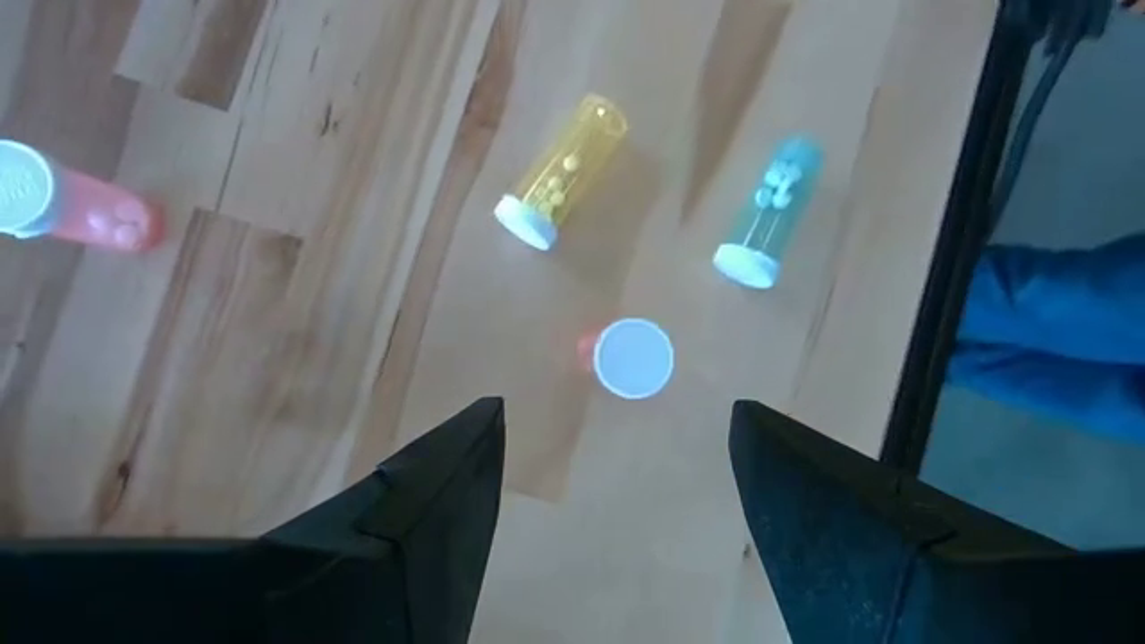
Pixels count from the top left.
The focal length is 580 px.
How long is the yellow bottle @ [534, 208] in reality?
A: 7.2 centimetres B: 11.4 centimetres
A
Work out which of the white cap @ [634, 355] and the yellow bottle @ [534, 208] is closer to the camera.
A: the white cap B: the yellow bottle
A
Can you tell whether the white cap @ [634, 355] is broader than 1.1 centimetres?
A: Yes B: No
A
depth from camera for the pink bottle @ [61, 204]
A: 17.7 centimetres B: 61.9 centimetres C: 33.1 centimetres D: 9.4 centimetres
A
